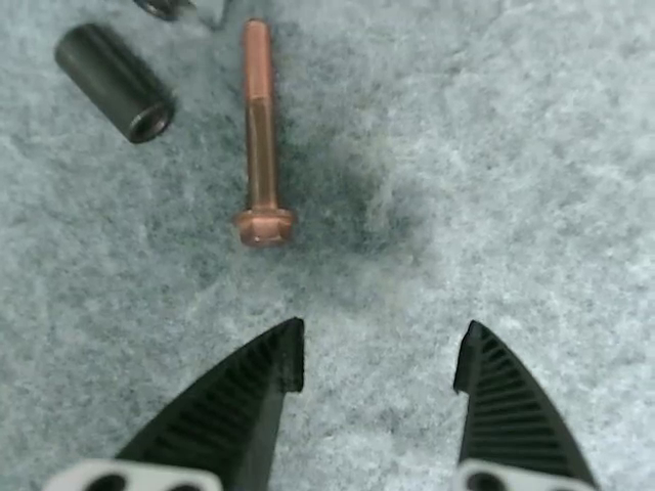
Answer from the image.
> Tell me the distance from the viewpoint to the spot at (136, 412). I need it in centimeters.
Looks like 15 cm.
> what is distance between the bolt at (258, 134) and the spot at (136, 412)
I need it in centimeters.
Looks like 10 cm.
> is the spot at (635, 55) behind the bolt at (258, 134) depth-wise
yes
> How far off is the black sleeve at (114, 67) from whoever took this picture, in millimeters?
That's 142 mm.
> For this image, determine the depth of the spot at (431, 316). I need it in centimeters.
16 cm.
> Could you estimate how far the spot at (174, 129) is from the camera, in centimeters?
15 cm.
